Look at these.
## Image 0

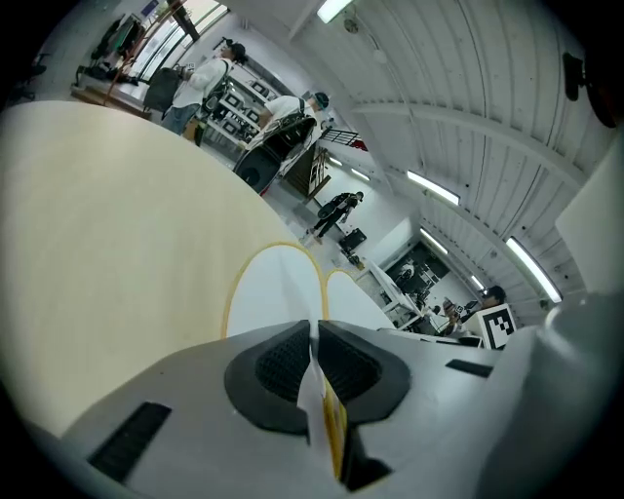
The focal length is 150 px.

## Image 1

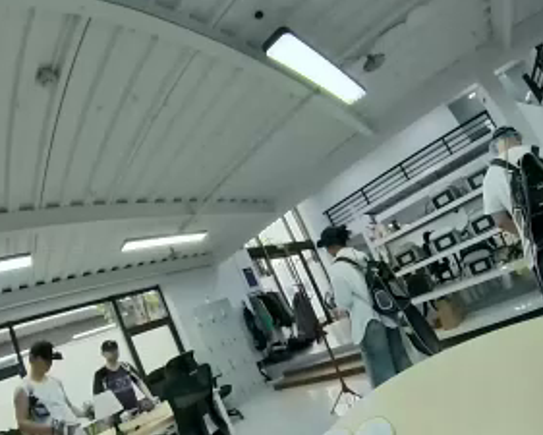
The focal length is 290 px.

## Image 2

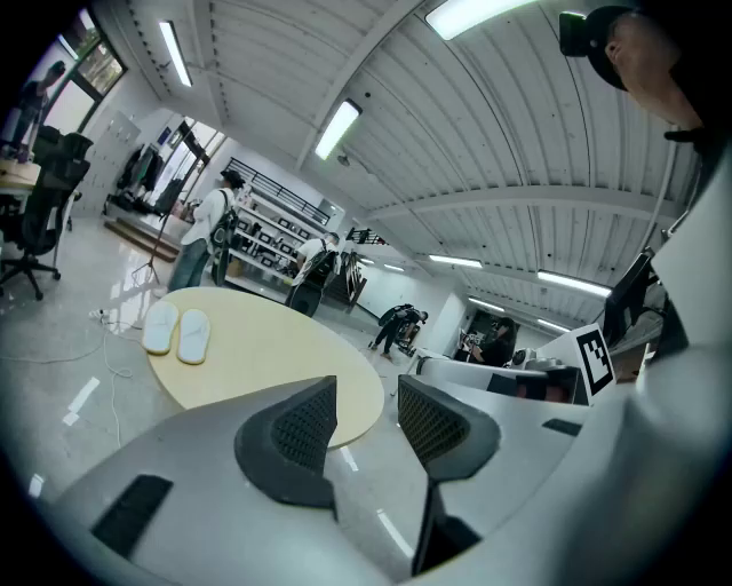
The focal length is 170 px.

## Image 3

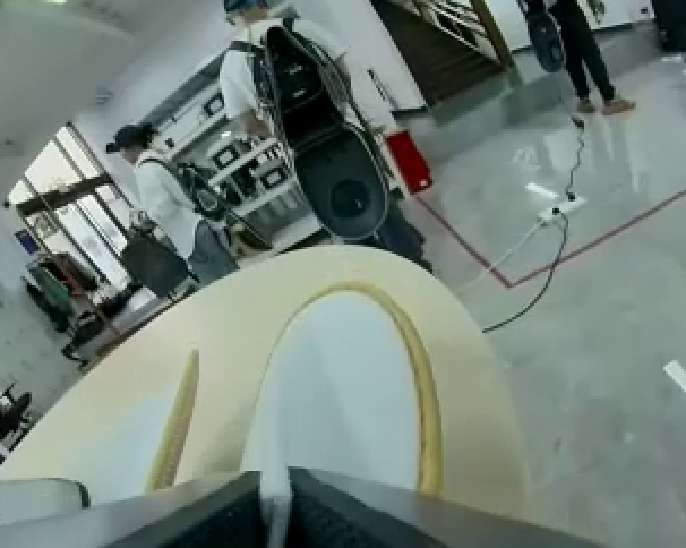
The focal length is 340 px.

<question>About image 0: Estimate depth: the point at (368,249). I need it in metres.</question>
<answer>Approximately 4.62 m</answer>
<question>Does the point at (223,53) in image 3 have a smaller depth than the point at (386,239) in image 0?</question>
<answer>Yes</answer>
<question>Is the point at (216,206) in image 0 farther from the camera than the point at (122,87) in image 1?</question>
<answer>No</answer>
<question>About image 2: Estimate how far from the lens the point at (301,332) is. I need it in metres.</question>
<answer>Approximately 0.91 m</answer>
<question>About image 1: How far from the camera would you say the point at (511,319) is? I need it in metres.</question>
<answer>Approximately 2.62 m</answer>
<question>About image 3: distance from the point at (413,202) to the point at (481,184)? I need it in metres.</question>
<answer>Approximately 0.57 m</answer>
